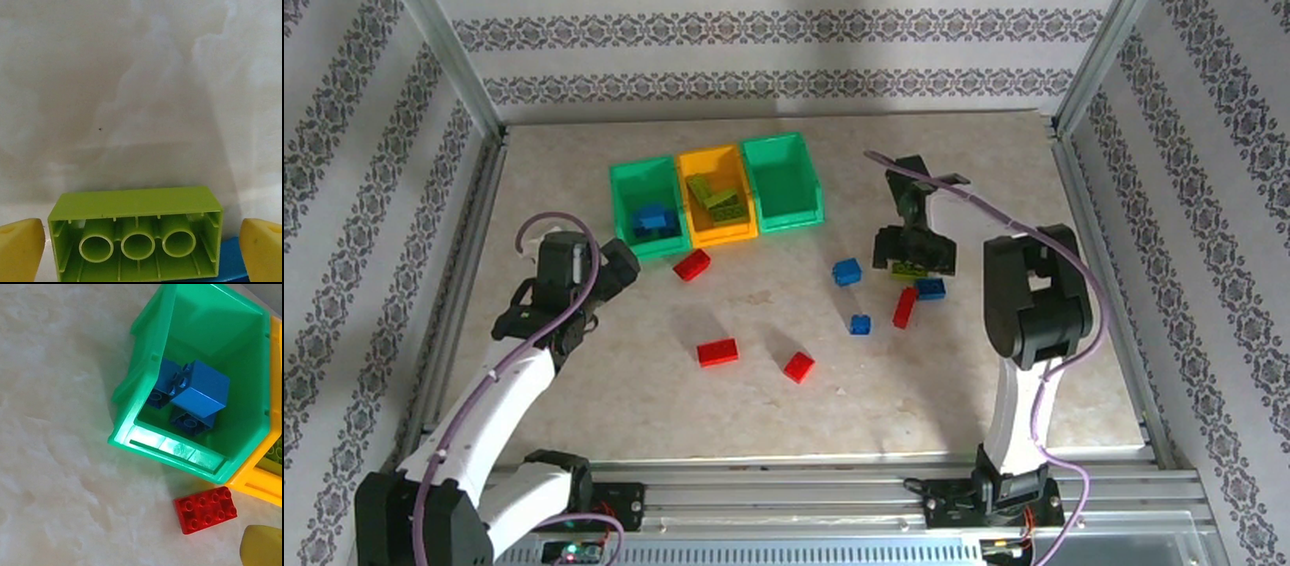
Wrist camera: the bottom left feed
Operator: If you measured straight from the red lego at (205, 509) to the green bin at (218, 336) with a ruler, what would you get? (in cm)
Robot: About 18.8 cm.
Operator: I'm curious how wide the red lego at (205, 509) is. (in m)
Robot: About 0.032 m.
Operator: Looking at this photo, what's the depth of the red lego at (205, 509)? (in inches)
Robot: About 10.1 in.
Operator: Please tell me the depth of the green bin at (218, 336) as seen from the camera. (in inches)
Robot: About 12.0 in.
